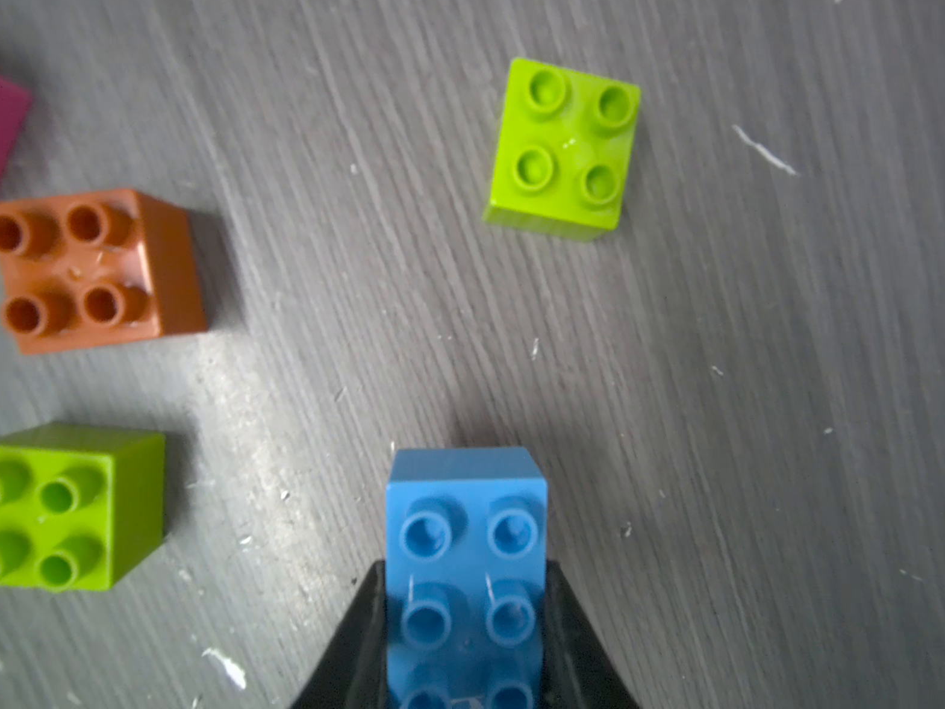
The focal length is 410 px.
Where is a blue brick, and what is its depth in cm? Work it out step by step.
Location: (464, 496)
Edges: (385, 578), (544, 578)
Apparent span = 544 - 385 = 159 px
Real span ~ 2.9 cm
Depth = focal length * real span / apparent span = 410 * 2.9 / 159 = 7.5 cm
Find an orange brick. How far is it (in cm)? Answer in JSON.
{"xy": [94, 255], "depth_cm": 9.1}
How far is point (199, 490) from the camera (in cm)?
11.5
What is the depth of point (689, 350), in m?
0.12
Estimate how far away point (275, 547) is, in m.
0.12
